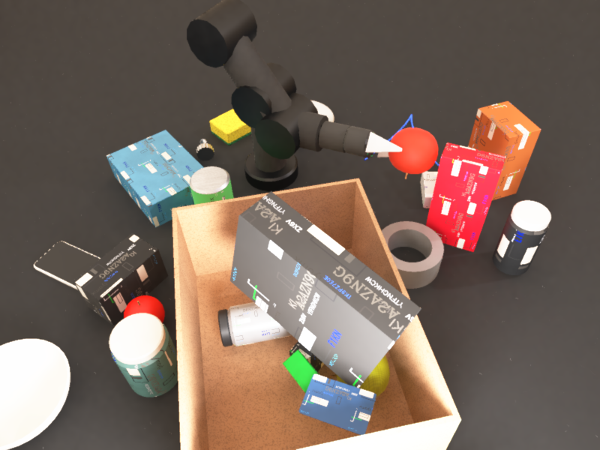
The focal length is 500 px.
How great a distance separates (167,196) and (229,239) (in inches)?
7.59

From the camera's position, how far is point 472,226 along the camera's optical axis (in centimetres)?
87.3

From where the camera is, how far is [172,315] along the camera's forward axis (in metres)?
0.84

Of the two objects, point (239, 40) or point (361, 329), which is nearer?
point (361, 329)

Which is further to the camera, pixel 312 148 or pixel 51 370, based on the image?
pixel 312 148

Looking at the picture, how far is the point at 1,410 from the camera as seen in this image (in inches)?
28.98

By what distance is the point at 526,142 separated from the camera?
0.91 m

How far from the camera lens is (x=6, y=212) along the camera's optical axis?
1.02m

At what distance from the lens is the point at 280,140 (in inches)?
35.39

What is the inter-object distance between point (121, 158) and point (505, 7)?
4.197ft

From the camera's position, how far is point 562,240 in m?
0.93

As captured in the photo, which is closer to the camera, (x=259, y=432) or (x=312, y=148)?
(x=259, y=432)

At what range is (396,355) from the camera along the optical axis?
2.425ft

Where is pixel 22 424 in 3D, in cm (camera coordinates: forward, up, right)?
(72.1, -28.8, -40.0)

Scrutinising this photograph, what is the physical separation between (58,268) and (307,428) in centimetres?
53.5

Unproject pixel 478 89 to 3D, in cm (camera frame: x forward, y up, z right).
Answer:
(127.4, 34.5, 45.4)

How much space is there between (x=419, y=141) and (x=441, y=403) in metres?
0.42
